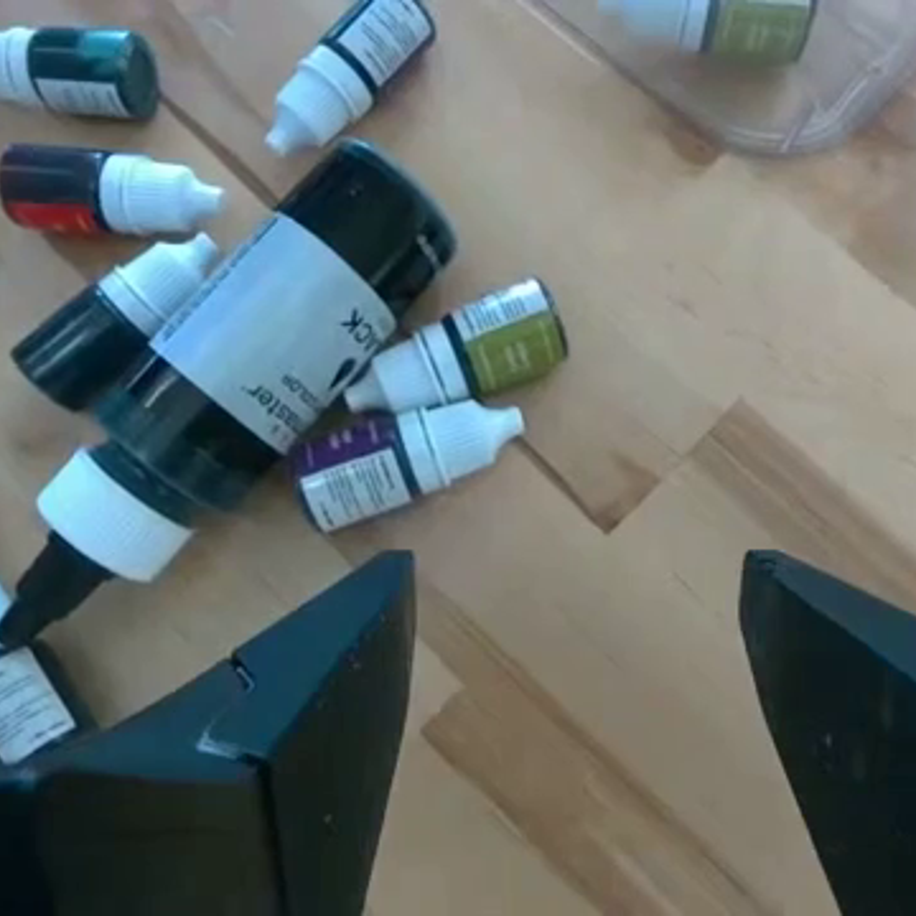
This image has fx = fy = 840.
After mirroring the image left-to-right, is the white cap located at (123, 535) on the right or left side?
Right
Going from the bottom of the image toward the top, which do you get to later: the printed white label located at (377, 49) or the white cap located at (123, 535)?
The printed white label
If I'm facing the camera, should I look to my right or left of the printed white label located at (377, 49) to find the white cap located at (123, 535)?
Right
